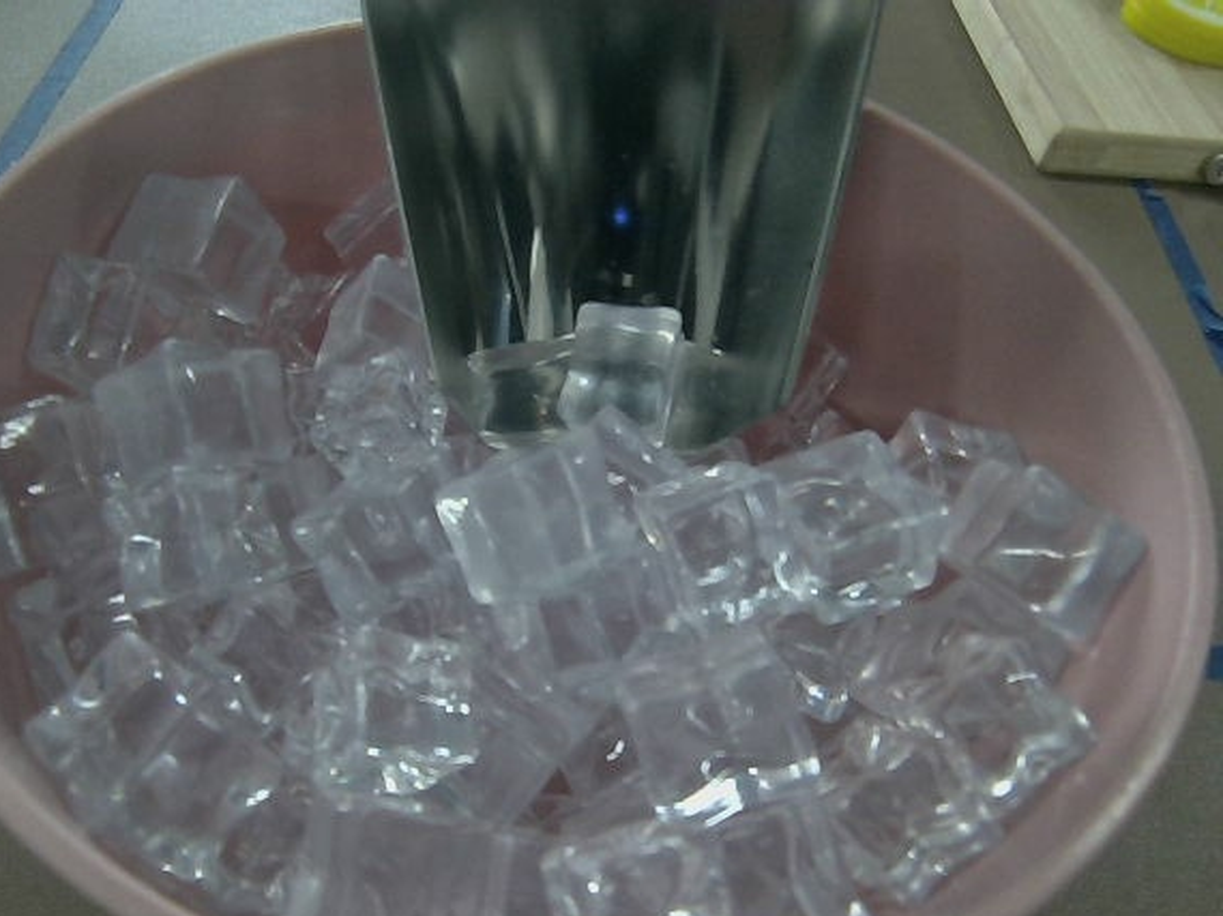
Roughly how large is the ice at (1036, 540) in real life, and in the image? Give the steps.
Real size ≈ 3.4 cm
Edges: (961, 492), (1116, 592)
Size in the image = √((1116 − 961)² + (592 − 492)²) = 184 px
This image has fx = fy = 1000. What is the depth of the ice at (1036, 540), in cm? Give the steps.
Distance from the camera = focal length × real size ÷ size in the image = 1000 × 3.4 ÷ 184 = 18.5 cm
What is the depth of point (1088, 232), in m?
0.35
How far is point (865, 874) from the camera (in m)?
0.14
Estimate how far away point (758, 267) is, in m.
0.20
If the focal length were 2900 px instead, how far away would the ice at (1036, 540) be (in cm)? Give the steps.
Distance from the camera = focal length × real size ÷ size in the image = 2900 × 3.4 ÷ 184 = 53.6 cm
